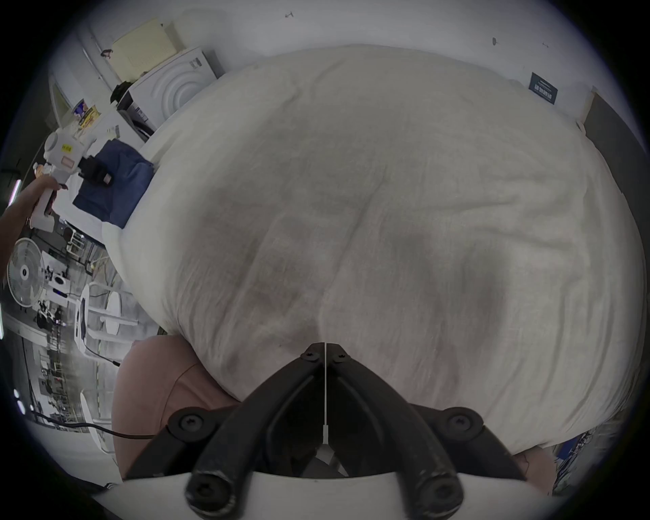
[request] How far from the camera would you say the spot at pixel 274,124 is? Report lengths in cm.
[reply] 22.9 cm.
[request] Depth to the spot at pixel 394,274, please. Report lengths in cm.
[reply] 13.3 cm.
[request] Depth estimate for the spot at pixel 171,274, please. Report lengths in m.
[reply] 0.180 m.
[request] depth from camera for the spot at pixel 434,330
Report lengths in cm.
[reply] 11.4 cm.
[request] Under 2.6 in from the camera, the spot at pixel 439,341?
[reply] No.
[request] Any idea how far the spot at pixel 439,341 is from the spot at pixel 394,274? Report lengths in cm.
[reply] 5.9 cm.
